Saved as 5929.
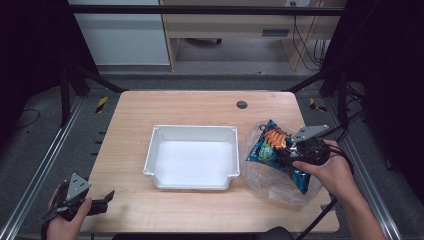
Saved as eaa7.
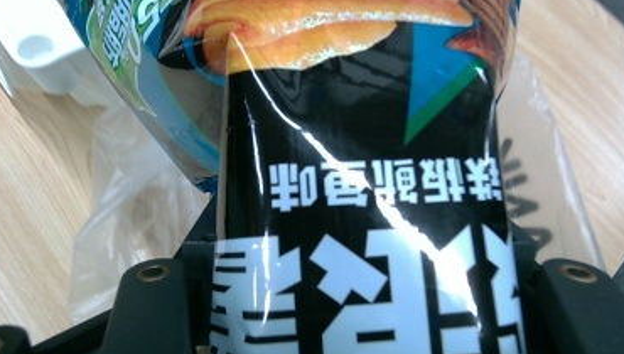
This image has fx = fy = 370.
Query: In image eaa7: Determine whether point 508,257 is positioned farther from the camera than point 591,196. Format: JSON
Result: {"result": false}
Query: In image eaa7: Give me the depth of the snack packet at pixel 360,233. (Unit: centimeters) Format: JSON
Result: {"result_cm": 6.1}
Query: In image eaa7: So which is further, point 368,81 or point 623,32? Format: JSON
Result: {"result": "point 623,32"}
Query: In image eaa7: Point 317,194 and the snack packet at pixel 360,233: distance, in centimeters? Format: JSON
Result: {"result_cm": 1.0}
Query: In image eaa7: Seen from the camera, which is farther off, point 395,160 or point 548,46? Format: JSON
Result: {"result": "point 548,46"}
